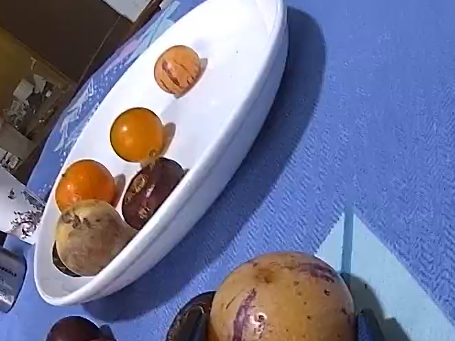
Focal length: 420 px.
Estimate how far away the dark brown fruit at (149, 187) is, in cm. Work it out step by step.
Physical size ≈ 4.0 cm
Opposite edges: (124, 218), (172, 161)
Apparent size = √((172 − 124)² + (218 − 161)²) = 75 px
Depth = focal length × physical size / apparent size = 420 × 4.0 / 75 = 22.4 cm
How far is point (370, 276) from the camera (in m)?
0.140
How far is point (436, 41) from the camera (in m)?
0.173
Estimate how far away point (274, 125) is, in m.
0.219
